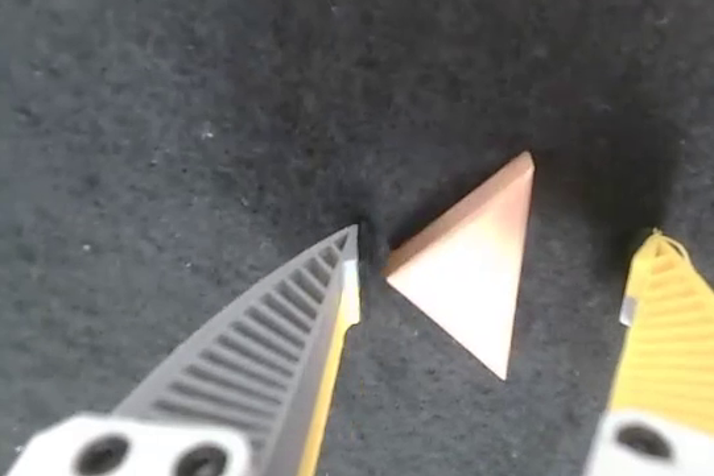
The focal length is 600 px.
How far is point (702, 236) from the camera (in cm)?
11.7
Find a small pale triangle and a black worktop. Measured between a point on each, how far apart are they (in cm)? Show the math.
Small pale triangle: pixel (466, 269), depth ≈ 12.2 cm
Black worktop: pixel (188, 42), depth ≈ 10.8 cm
Offset in the image plane ≈ 6.8 cm
Depth offset = 12.2 − 10.8 = 1.4 cm
Total distance = √(offset in the image plane² + depth offset²) = √(6.8² + 1.4²) = 6.9 cm
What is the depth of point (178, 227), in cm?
12.5
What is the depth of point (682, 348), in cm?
9.2
